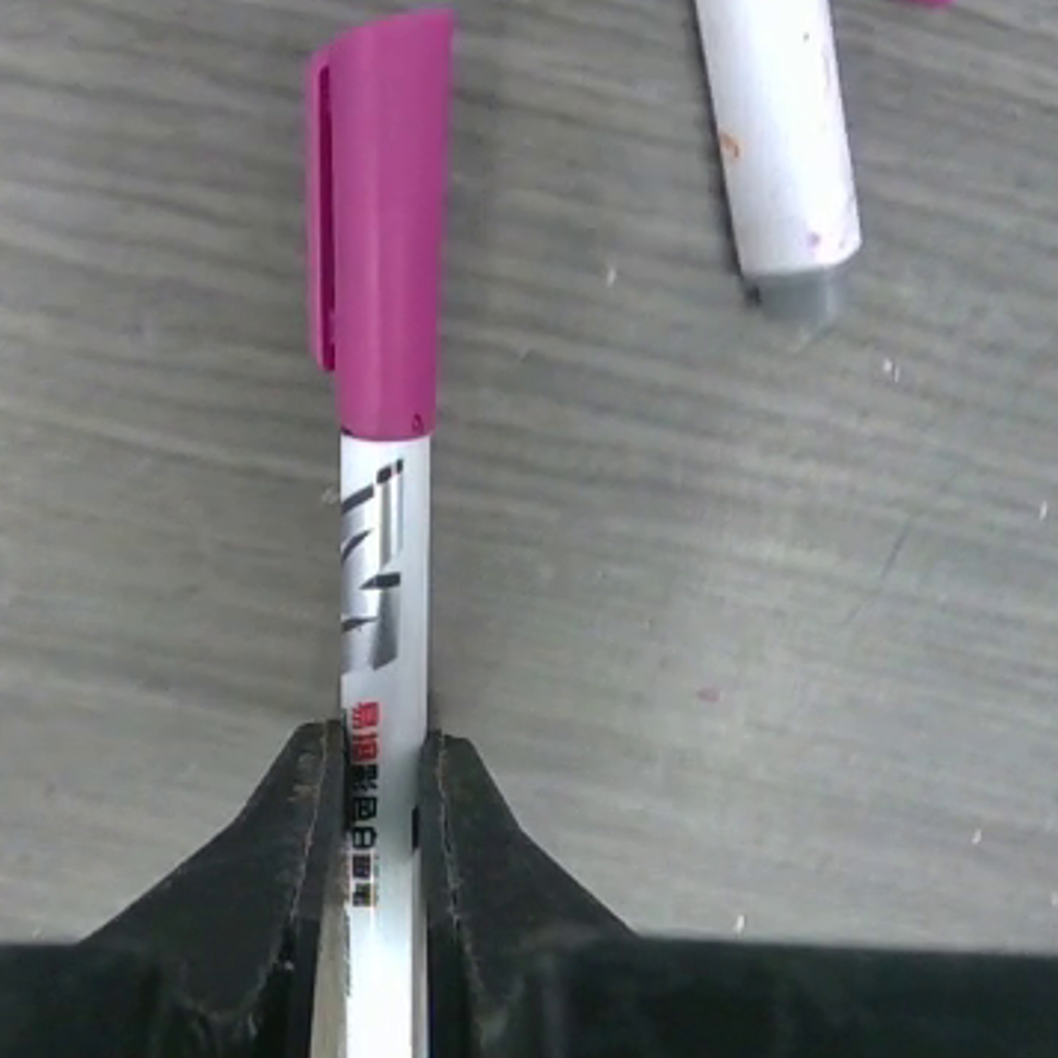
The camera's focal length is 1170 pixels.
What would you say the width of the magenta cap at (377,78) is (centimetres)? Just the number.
1.4
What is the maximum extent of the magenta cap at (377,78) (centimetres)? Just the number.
4.0
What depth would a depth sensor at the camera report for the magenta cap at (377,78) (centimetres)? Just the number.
11.0
